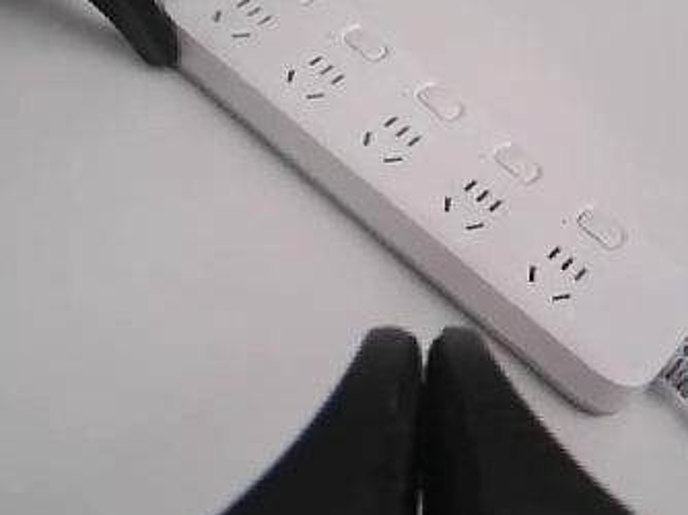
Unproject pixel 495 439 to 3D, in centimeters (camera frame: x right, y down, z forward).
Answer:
(1.3, 1.6, 9.0)

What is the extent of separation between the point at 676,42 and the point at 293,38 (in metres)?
0.216

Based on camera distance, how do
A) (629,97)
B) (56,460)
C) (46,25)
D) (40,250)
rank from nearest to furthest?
(56,460) < (40,250) < (46,25) < (629,97)

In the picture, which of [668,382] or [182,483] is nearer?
[182,483]

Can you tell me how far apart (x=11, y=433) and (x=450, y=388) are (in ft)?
0.877

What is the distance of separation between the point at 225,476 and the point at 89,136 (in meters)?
0.147

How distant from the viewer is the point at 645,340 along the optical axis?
1.219 feet

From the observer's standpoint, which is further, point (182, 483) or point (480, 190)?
point (480, 190)

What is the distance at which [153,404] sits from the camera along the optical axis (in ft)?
1.154

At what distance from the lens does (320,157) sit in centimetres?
39.5

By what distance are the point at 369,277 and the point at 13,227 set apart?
0.431 feet

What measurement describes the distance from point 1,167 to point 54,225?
32 mm

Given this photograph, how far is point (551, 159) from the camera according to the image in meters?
0.452

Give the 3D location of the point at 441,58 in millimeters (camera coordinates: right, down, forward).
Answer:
(46, -94, 473)

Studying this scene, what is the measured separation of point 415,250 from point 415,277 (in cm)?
1.6

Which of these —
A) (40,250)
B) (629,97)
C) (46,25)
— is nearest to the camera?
(40,250)

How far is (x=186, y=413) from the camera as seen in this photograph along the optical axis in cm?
35.3

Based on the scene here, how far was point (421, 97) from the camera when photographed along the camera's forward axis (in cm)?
41.3

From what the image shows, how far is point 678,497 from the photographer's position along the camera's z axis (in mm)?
373

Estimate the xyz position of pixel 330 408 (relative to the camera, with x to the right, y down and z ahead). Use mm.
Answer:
(-1, 14, 96)

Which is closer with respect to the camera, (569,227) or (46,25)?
(569,227)

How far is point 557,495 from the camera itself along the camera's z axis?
8.1 centimetres

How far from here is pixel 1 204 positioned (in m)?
0.381
